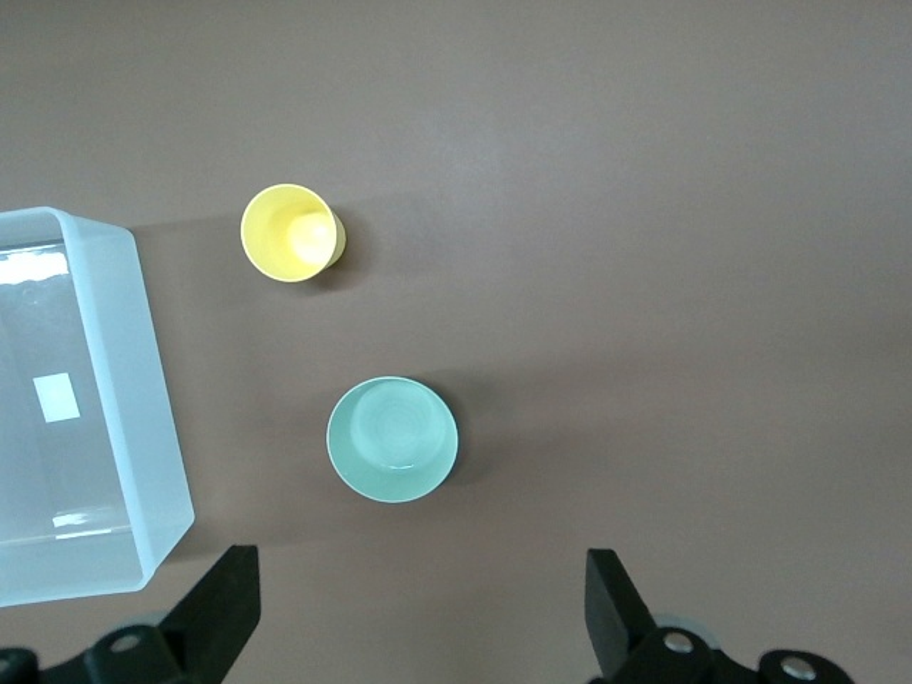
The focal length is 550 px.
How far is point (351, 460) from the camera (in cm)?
54.6
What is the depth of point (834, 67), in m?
0.49
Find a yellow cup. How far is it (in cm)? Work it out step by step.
Location: (292, 235)
Edges: (257, 267), (322, 201)
Size in the image = √((322 - 257)² + (267 - 201)²) = 93 px
True size ≈ 8.2 cm
Depth = focal length × true size / size in the image = 550 × 8.2 / 93 = 48.5 cm
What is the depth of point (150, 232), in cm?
52.4
